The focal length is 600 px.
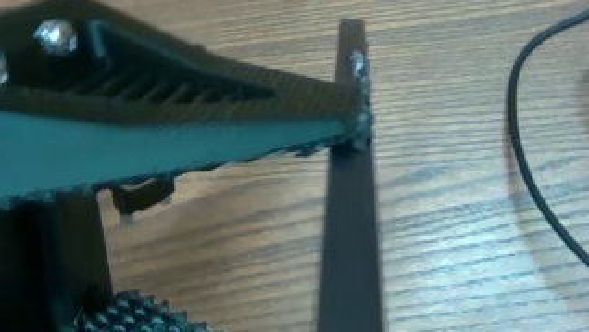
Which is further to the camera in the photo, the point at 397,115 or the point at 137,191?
the point at 397,115

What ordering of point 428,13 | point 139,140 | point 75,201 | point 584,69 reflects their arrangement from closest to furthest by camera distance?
point 139,140, point 75,201, point 584,69, point 428,13

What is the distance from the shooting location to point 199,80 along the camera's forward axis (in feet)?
0.39

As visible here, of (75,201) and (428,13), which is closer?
(75,201)

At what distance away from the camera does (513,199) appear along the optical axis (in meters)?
0.32

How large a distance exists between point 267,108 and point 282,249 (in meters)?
0.24

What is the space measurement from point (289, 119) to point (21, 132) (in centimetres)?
4.1

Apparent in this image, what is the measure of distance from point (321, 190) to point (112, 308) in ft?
0.61

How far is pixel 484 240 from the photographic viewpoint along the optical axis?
1.041 feet

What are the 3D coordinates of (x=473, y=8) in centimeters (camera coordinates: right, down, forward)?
(11.1, -9.8, 36.8)

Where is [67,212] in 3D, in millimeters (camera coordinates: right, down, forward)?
(-58, 12, 157)

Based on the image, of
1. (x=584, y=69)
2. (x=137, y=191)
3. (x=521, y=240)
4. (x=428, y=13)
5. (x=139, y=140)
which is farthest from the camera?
(x=428, y=13)

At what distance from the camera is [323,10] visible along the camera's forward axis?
0.39 meters

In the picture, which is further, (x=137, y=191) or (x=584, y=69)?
(x=584, y=69)

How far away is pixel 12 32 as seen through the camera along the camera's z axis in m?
0.11

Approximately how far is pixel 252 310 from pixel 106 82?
8.99 inches

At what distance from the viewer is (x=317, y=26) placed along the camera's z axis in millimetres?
386

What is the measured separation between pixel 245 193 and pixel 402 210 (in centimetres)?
9.2

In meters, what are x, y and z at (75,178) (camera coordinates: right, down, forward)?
(-0.034, 0.002, 0.097)

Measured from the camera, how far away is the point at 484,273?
0.31m

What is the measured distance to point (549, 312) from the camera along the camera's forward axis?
0.30 meters

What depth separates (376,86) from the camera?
363 millimetres

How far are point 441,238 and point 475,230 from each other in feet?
0.06
